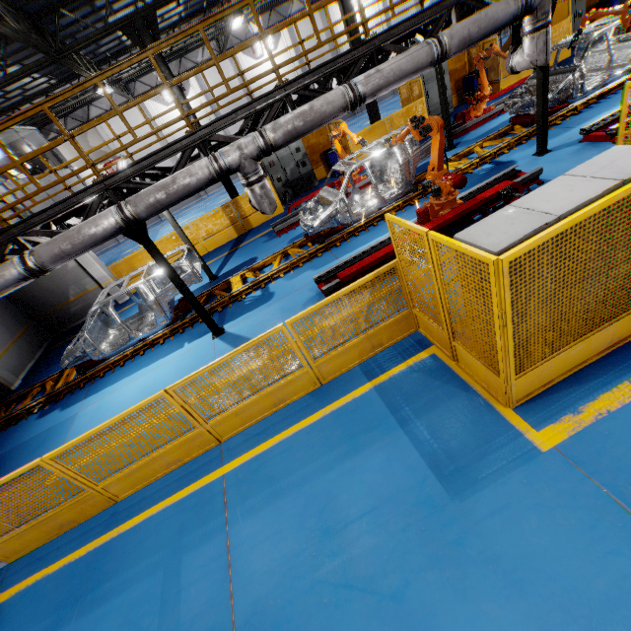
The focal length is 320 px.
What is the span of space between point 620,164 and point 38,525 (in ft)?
30.3

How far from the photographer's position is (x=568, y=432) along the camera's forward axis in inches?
139

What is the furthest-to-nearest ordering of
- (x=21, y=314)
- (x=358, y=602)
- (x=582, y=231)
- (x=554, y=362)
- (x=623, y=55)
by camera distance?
1. (x=21, y=314)
2. (x=623, y=55)
3. (x=554, y=362)
4. (x=358, y=602)
5. (x=582, y=231)

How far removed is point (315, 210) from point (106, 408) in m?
8.05

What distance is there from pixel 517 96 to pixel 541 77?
3.35 m

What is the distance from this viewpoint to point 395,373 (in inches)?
201

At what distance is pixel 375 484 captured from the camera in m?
3.94

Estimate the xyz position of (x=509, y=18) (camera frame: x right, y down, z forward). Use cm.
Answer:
(393, -604, 641)

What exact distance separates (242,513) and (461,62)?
834 inches

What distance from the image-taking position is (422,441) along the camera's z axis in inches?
162

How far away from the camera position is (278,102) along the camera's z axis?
6.36 metres

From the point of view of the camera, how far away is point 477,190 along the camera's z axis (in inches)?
320

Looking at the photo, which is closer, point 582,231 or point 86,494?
point 582,231

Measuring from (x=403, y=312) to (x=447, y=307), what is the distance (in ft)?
4.11

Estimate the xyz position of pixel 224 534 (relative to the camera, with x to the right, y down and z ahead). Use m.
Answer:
(-1.22, 2.93, 4.21)

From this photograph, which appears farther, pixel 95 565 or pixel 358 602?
pixel 95 565

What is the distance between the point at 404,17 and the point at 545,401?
34730 mm

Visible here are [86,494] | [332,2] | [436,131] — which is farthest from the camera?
[436,131]

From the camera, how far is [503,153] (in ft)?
32.4

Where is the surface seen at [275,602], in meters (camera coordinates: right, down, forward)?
(-0.43, 3.12, 3.42)

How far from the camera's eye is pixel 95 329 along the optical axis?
956 cm

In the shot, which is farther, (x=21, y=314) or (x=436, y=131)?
(x=21, y=314)

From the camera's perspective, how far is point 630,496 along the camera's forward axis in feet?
9.69
